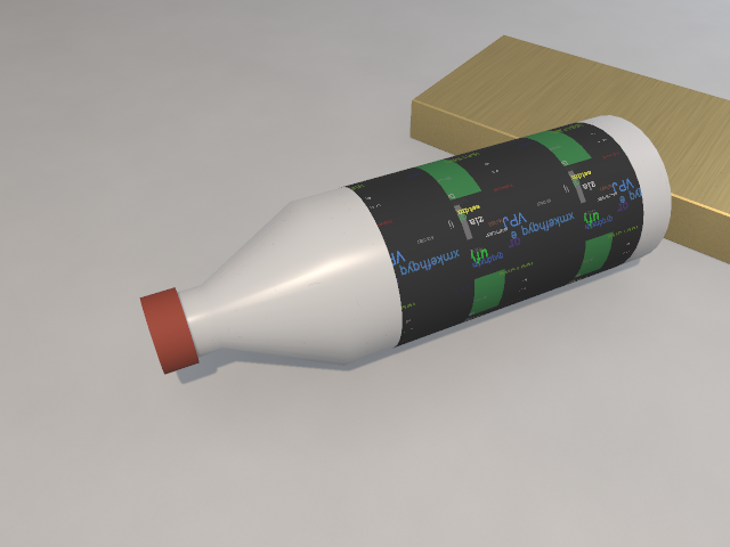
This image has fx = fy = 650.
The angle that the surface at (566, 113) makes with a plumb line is 90°.
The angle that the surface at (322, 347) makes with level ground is 85°.
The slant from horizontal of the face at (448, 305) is 87°.
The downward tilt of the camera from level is 44°.
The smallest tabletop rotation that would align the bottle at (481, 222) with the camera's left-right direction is 25°.
